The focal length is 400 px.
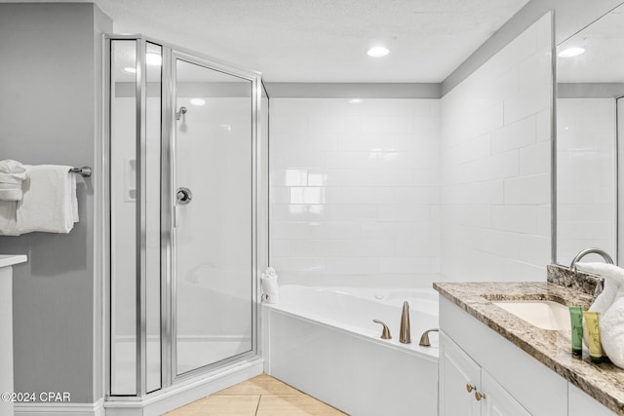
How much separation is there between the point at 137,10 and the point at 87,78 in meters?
0.49

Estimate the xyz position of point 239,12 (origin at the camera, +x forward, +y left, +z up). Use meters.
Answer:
(2.32, 0.42, 1.13)

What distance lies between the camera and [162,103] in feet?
7.88

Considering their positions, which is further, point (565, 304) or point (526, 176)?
point (526, 176)

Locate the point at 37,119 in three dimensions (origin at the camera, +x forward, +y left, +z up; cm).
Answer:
(225, 154, 50)

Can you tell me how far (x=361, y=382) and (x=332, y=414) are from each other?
29 centimetres

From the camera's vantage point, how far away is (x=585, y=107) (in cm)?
171

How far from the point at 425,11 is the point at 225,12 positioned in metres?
1.15

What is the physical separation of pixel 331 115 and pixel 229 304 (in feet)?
6.15

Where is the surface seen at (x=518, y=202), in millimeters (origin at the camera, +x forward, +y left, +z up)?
(2309, -1186, 34)

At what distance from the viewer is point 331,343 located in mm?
2539

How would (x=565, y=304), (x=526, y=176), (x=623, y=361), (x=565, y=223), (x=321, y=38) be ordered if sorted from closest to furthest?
(x=623, y=361)
(x=565, y=304)
(x=565, y=223)
(x=526, y=176)
(x=321, y=38)

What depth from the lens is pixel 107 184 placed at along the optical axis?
2322 mm

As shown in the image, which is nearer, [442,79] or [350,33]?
[350,33]

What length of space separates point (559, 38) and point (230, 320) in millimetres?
2517

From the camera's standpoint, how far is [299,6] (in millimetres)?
2232

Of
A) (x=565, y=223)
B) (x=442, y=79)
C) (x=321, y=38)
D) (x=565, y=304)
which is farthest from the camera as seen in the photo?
(x=442, y=79)

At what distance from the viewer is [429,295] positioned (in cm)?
338

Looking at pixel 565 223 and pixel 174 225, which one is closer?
pixel 565 223

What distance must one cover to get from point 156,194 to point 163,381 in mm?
1121

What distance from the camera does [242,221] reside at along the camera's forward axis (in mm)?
2840

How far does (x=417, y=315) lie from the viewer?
2.94 meters

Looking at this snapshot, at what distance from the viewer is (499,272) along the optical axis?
256 centimetres
